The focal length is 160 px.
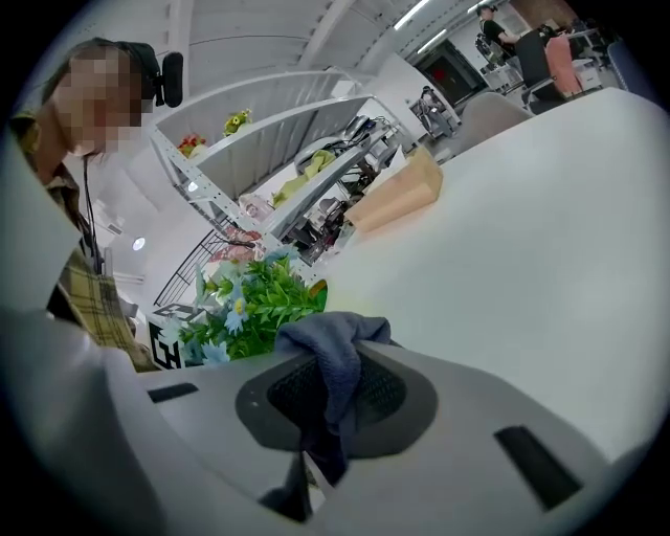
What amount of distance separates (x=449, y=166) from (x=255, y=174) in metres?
1.216

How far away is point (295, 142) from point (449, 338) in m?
1.539

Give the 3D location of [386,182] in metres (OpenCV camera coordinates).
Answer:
(0.088, -0.153, 0.277)

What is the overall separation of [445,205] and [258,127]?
2.920 feet

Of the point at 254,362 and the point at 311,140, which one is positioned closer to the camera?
the point at 254,362

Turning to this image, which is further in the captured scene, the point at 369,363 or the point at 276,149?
the point at 276,149

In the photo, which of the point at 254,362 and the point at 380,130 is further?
the point at 380,130

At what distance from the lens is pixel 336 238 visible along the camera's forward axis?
89.3 cm

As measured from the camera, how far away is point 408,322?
148 mm

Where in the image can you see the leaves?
[257,303]

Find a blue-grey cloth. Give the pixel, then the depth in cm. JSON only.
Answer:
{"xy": [336, 351], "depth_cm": 8.7}

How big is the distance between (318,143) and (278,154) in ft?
1.230

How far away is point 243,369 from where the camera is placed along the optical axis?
0.062 metres

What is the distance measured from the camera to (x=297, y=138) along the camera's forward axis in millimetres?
1076

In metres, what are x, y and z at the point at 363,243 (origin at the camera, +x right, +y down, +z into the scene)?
(0.059, -0.050, 0.400)

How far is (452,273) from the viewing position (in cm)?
14.1

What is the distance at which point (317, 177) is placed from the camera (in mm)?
704

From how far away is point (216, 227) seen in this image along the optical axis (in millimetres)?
923

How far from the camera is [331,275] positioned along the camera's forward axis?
42.6cm
